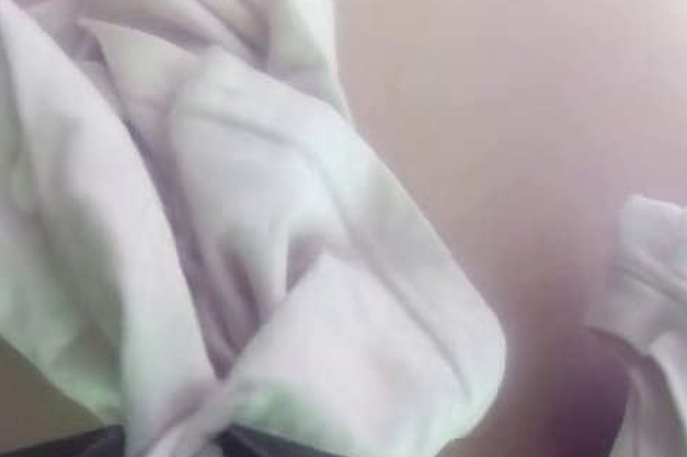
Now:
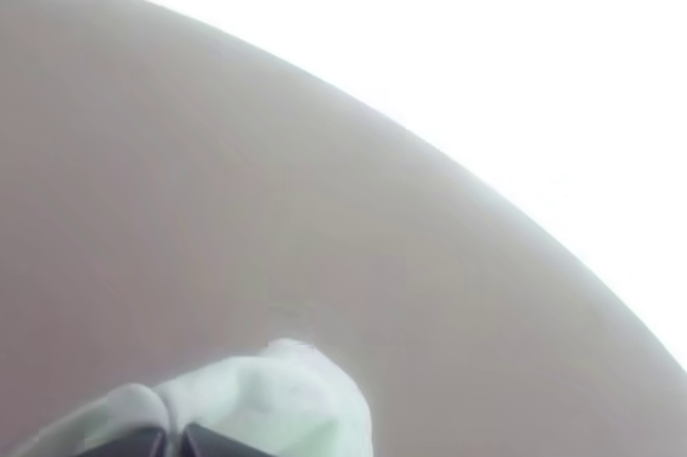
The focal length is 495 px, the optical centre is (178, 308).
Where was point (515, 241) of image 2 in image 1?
out of view
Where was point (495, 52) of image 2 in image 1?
out of view
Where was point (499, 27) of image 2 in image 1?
out of view
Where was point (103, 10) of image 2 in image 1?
out of view
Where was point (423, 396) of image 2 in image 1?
out of view
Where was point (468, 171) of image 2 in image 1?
out of view
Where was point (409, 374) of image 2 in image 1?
out of view
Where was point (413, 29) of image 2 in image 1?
out of view
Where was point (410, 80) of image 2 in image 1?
out of view
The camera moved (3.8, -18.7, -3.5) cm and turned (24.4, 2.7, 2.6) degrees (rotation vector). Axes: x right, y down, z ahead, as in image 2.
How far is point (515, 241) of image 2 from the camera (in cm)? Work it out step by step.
Same point in image 1: out of view, so can't triangulate
Depth by eye ≈ 31.3 cm
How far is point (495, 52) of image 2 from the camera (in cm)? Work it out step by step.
Same point in image 1: out of view, so can't triangulate
Depth by eye ≈ 35.0 cm
